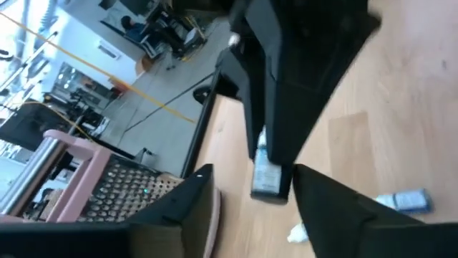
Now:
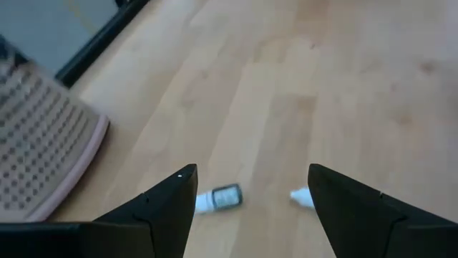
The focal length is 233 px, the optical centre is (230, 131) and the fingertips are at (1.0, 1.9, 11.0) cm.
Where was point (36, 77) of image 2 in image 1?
[169, 179]
